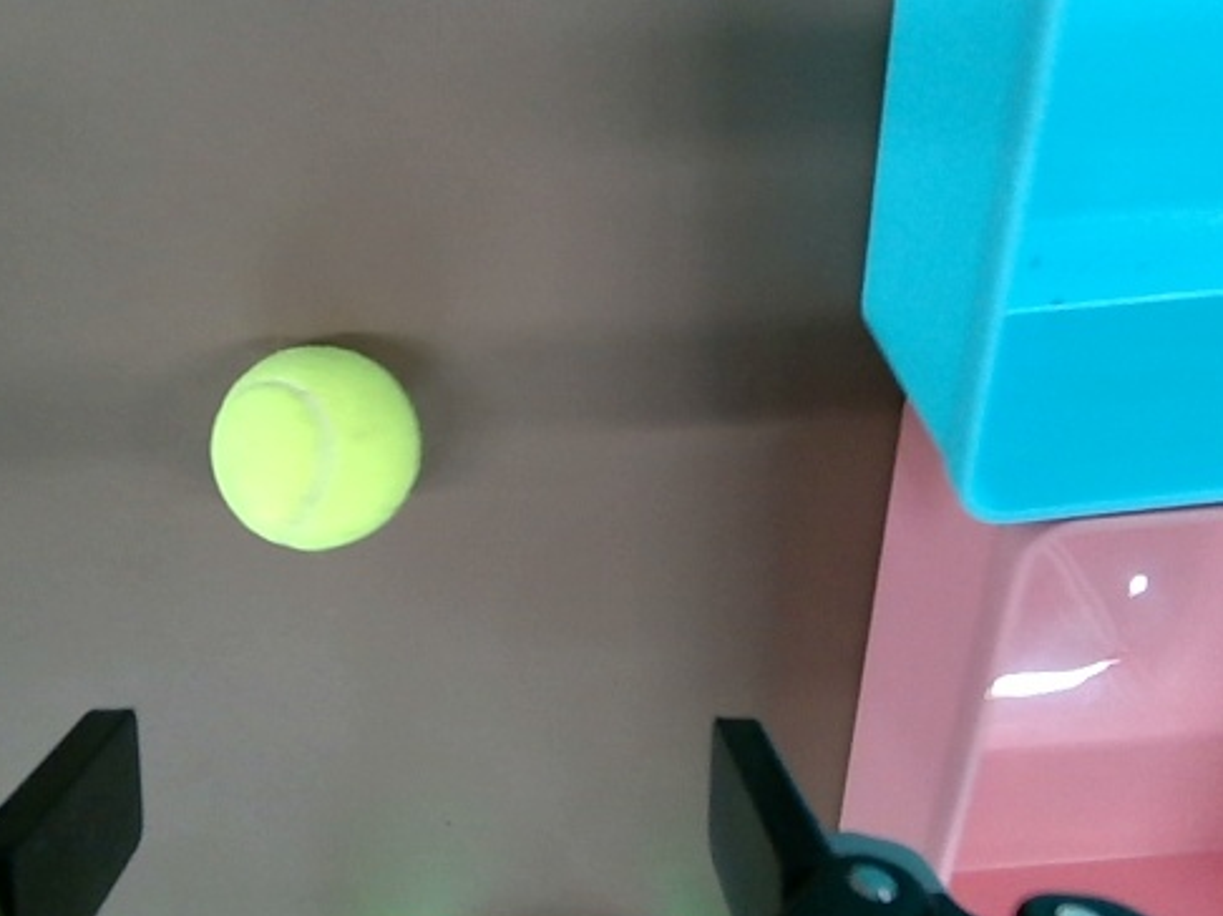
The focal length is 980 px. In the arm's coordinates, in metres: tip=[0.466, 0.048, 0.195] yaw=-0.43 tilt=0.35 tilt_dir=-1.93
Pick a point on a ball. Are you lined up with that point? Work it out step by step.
Ball: pixel (318, 446)
Going straight down, the gripper lands at: (443, 296)
Error right in the picture ≈ -0.039 m
Error up in the picture ≈ -0.027 m
Picture right, in the arm's axes = (cos(yaw), sin(yaw)) = (cos(-0.43), sin(-0.43)) = (0.909, -0.417)
Picture up, in the arm's axes = (-sin(yaw), cos(yaw)) = (0.417, 0.909)
Move = error right × picture right + error up × picture up = -0.039 × (0.909, -0.417) + (-0.027) × (0.417, 0.909) = (-0.047, -0.008) m
Goal = tip + move = (0.466, 0.048) + (-0.047, -0.008) = (0.419, 0.040) m
Distance to move = √((-0.047)² + (-0.008)²) = 0.048 m
Lined up (within 0.02 m)? 0.048 ≥ 0.02, so no
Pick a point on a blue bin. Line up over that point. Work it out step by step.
Blue bin: pixel (1070, 154)
Going straight down, the gripper lands at: (443, 296)
Error right in the picture ≈ 0.214 m
Error up in the picture ≈ 0.047 m
Picture right, in the arm's axes = (cos(yaw), sin(yaw)) = (cos(-0.43), sin(-0.43)) = (0.909, -0.417)
Picture up, in the arm's axes = (-sin(yaw), cos(yaw)) = (0.417, 0.909)
Move = error right × picture right + error up × picture up = 0.214 × (0.909, -0.417) + 0.047 × (0.417, 0.909) = (0.214, -0.047) m
Goal = tip + move = (0.466, 0.048) + (0.214, -0.047) = (0.680, 0.001) m
Distance to move = √(0.214² + (-0.047)²) = 0.219 m
Lined up before moving (within 0.02 m)? 0.219 ≥ 0.02, so no
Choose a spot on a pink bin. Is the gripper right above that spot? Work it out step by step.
Pink bin: pixel (1093, 733)
Going straight down, the gripper lands at: (443, 296)
Error right in the picture ≈ 0.301 m
Error up in the picture ≈ -0.231 m
Picture right, in the arm's axes = (cos(yaw), sin(yaw)) = (cos(-0.43), sin(-0.43)) = (0.909, -0.417)
Picture up, in the arm's axes = (-sin(yaw), cos(yaw)) = (0.417, 0.909)
Move = error right × picture right + error up × picture up = 0.301 × (0.909, -0.417) + (-0.231) × (0.417, 0.909) = (0.177, -0.335) m
Goal = tip + move = (0.466, 0.048) + (0.177, -0.335) = (0.643, -0.287) m
Distance to move = √(0.177² + (-0.335)²) = 0.379 m
Lined up (within 0.02 m)? 0.379 ≥ 0.02, so no
